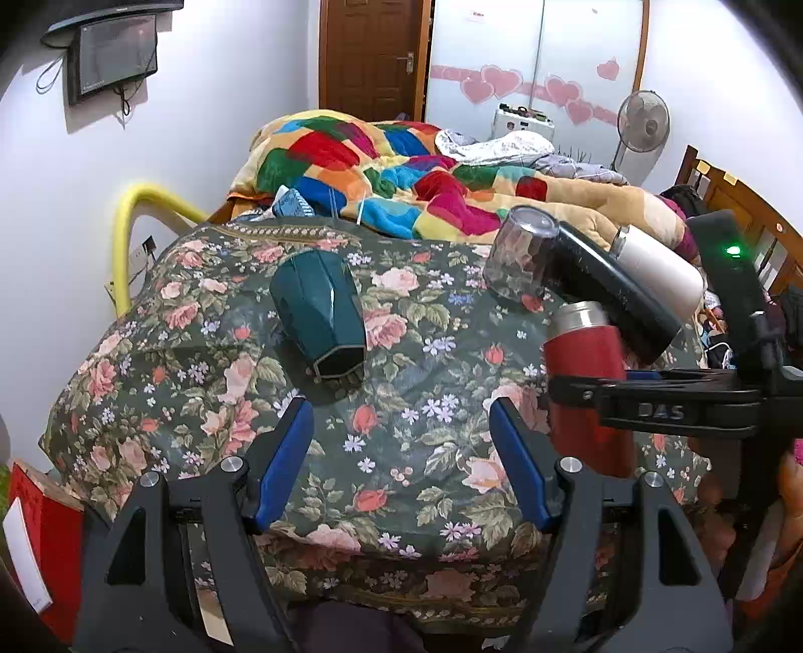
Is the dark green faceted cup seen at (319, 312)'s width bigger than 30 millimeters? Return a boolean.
True

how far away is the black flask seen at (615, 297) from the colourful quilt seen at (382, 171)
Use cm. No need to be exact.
Looks like 69 centimeters.

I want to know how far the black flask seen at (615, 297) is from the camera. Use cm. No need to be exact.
The black flask seen at (615, 297) sits about 26 centimeters away.

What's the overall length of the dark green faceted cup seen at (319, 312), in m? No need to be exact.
around 0.10 meters

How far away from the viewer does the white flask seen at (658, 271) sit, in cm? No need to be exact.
27 centimeters from the camera.

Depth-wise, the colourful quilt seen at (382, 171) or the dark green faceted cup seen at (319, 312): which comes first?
The dark green faceted cup, I think.

